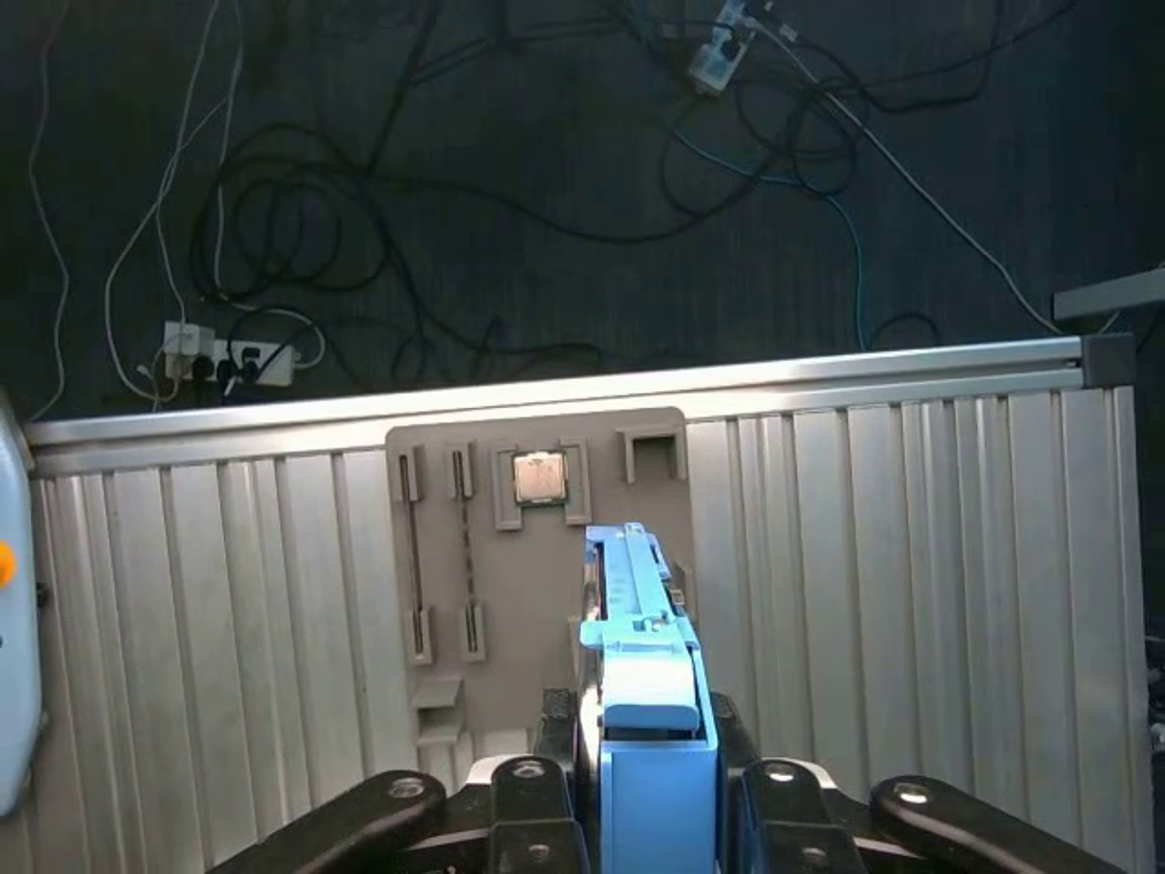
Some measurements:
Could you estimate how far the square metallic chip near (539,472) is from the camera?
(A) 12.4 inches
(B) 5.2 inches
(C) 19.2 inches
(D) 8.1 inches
C
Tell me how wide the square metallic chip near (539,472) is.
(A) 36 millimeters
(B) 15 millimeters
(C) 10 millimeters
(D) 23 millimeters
A
